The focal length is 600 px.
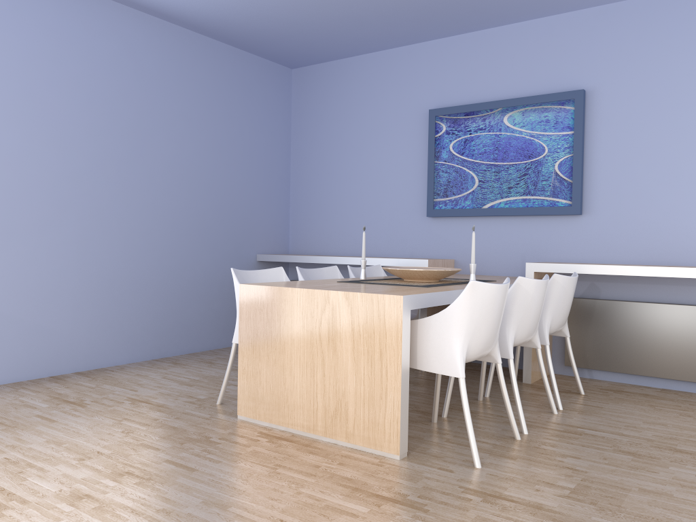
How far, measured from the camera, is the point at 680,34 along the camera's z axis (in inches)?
159

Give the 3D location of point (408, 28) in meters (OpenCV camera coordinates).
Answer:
(0.49, -1.88, 4.87)

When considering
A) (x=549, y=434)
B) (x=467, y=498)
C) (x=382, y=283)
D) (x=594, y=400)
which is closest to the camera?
(x=467, y=498)

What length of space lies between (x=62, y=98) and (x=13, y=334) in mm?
1618

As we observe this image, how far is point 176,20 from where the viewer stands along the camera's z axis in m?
4.79

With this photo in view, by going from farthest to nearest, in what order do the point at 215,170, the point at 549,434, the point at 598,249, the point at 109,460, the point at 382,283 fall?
the point at 215,170 > the point at 598,249 > the point at 382,283 > the point at 549,434 > the point at 109,460

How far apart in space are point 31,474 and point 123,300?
2290mm

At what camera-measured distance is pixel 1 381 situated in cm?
386

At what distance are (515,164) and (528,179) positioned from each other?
158 millimetres

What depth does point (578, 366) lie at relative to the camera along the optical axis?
14.3 feet

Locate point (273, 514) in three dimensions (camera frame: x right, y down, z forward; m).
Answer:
(-0.26, 0.87, 2.07)

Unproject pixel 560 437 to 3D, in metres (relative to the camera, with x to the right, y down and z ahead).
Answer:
(1.05, 0.88, 2.99)

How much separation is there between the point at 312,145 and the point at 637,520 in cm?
453

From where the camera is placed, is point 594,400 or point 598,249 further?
point 598,249

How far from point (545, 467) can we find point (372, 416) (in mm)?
765

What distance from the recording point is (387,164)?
17.7 ft

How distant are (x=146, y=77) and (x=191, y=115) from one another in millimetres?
486

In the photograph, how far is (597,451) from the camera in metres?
2.79

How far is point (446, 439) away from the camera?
2.93m

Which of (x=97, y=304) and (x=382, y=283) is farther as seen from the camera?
(x=97, y=304)

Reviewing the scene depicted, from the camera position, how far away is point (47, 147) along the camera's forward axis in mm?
4057

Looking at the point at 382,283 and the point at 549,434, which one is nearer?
the point at 549,434

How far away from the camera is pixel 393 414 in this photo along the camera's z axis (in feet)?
8.66
